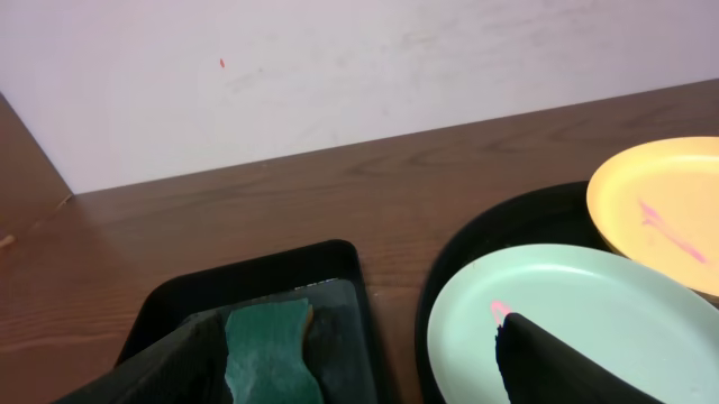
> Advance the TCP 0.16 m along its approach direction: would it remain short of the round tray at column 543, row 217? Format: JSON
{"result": true}
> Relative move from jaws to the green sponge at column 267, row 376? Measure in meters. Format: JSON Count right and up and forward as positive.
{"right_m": -0.062, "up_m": -0.137, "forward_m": 0.094}
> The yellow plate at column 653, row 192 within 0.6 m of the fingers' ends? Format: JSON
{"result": true}
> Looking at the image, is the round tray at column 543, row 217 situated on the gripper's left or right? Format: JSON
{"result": "right"}
